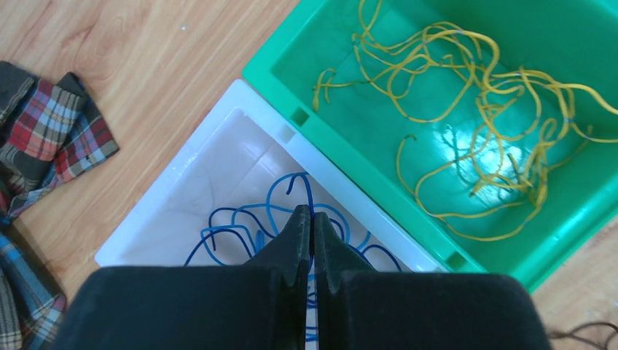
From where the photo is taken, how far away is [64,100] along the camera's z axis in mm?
233

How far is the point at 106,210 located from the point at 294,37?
21.3 centimetres

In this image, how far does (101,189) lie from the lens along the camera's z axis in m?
0.250

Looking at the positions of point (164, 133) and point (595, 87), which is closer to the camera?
point (595, 87)

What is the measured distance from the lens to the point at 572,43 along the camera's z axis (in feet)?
0.452

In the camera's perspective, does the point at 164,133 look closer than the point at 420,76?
No

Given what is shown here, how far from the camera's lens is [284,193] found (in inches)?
8.41

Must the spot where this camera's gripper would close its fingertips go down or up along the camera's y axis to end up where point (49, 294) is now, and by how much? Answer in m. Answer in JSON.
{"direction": "down", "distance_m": 0.074}

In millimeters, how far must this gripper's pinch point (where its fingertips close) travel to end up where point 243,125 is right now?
56

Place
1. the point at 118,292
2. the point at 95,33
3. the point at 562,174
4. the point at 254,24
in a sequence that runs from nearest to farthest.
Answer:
the point at 118,292 → the point at 562,174 → the point at 254,24 → the point at 95,33

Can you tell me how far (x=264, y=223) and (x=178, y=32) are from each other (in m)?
0.157

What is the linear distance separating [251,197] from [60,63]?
0.197 metres

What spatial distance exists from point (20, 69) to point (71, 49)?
0.045 m

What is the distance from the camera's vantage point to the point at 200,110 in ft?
0.763

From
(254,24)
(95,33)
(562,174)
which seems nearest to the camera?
(562,174)

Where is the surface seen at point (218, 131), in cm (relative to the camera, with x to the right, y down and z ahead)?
(-4.5, -2.2, 14.6)

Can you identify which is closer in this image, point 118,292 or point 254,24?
point 118,292

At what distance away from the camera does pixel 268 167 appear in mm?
214

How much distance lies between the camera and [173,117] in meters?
0.236

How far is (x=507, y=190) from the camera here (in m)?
0.189

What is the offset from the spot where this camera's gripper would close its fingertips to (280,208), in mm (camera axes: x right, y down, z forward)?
(-23, 2, 65)

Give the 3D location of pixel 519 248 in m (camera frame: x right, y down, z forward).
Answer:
(0.106, 0.036, 0.160)

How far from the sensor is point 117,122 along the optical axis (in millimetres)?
245

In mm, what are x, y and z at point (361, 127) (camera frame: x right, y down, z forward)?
(30, -33, 207)

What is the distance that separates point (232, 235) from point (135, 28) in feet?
0.577

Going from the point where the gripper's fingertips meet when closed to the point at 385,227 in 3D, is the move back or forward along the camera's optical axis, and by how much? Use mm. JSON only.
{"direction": "back", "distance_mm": 18}

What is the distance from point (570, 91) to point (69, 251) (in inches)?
14.29
